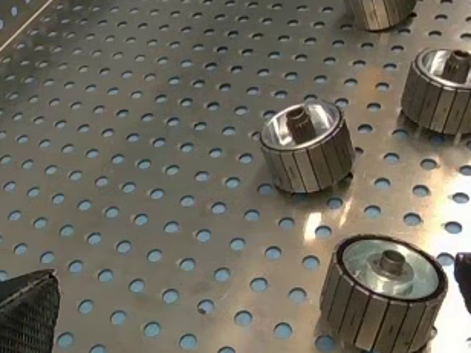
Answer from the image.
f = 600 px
[request] What's the depth to the metal roller at (x=384, y=291), in cm? Just the number.
[reply] 18.8
[request] Jaw opening for the metal roller at (x=384, y=291), in cm? Just the number.
[reply] 3.6
